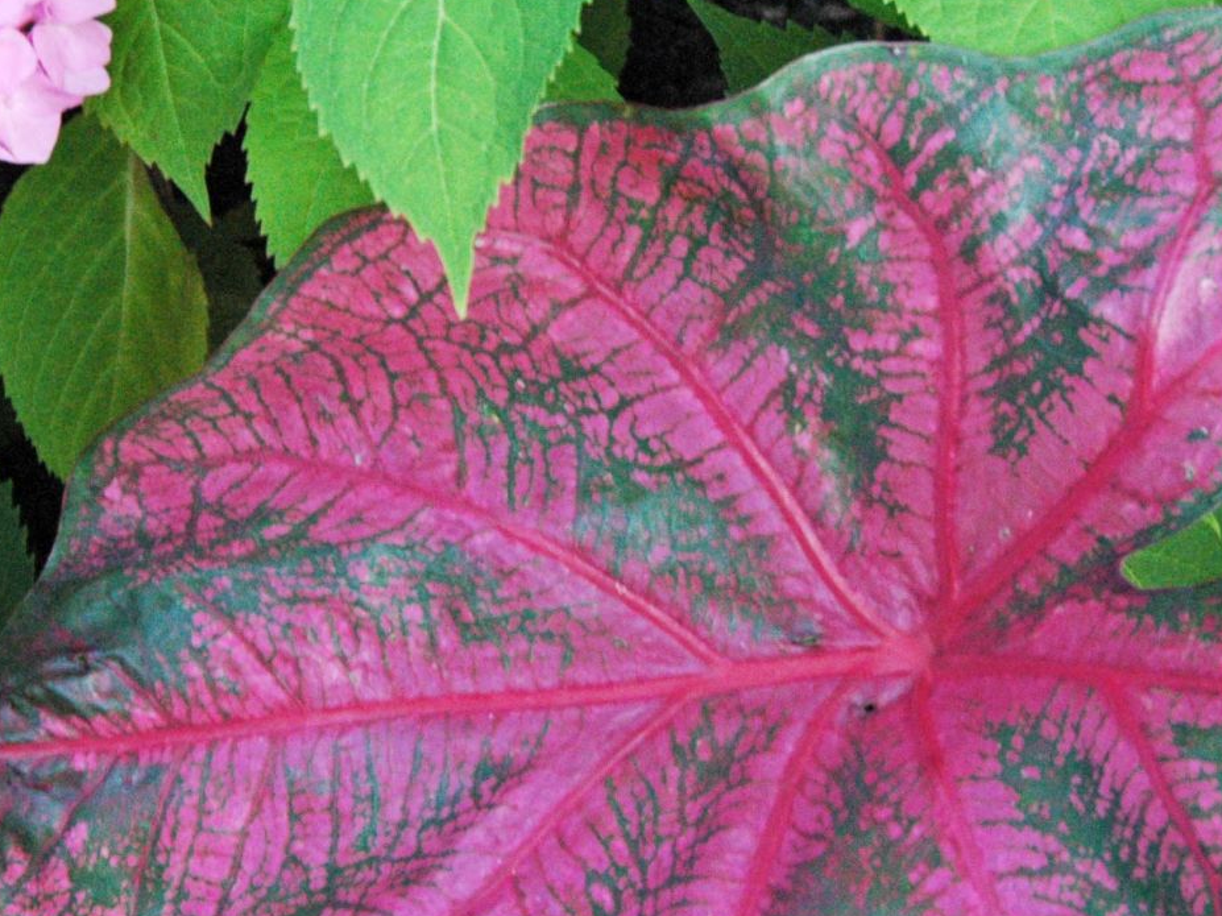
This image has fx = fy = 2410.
If you measured from the camera, would the hydrangea leaf @ x=90, y=293 or pixel x=526, y=40 be closer? Format: JSON
Answer: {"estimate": "pixel x=526, y=40"}
dist the hydrangea leaf @ x=90, y=293 to pixel x=875, y=309? In inches, please. Format: JSON
Answer: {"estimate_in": 8.1}
please estimate depth for pixel x=1188, y=472
In inches, please. Format: JSON
Answer: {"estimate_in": 17.7}
Estimate the distance from the camera to pixel x=414, y=542. In inches, please. Format: JSON
Answer: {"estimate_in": 18.5}
Work out how far pixel x=414, y=542 is from pixel x=1188, y=472. In inches, please. Format: JSON
Answer: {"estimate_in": 5.8}
